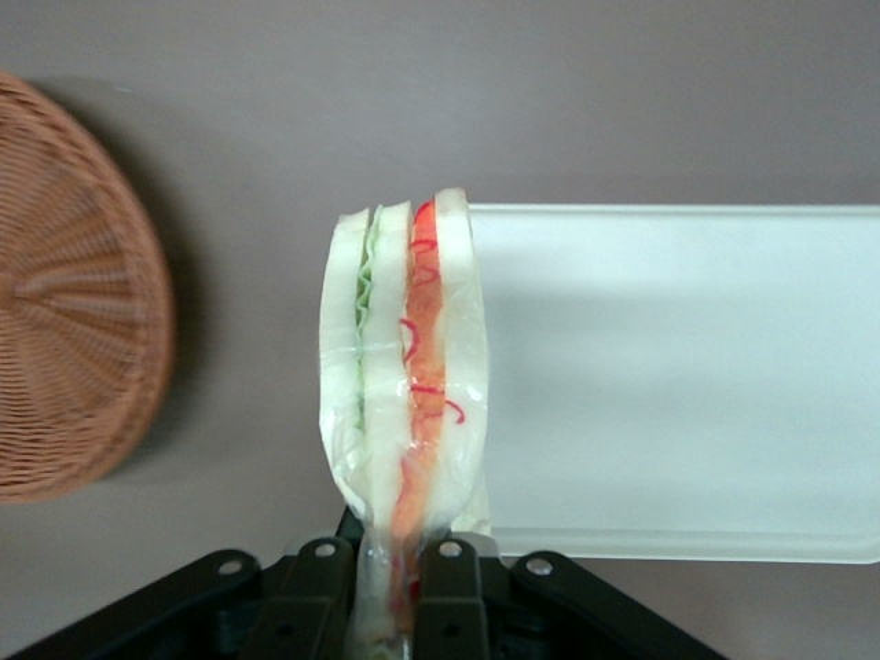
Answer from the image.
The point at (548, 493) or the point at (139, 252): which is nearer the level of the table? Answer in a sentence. It's the point at (548, 493).
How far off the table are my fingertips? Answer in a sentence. The tips are 22.7 cm up.
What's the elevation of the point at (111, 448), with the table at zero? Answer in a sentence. It's 5.5 cm up.
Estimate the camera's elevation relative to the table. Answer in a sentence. It's 37.1 cm up.
